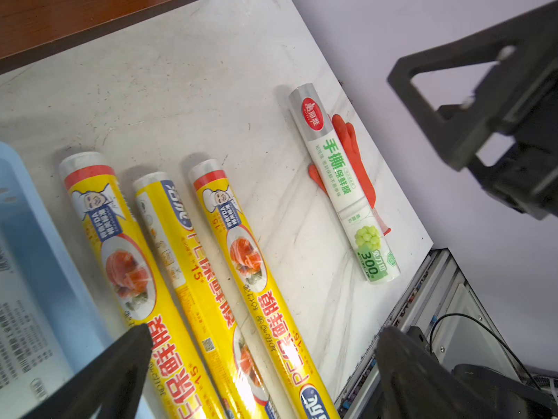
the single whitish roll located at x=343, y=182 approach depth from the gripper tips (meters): 0.265
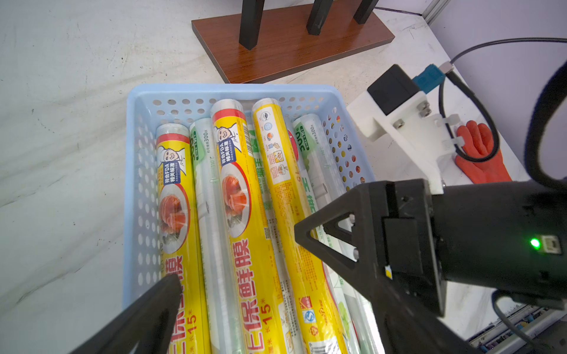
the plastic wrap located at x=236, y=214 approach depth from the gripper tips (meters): 0.089
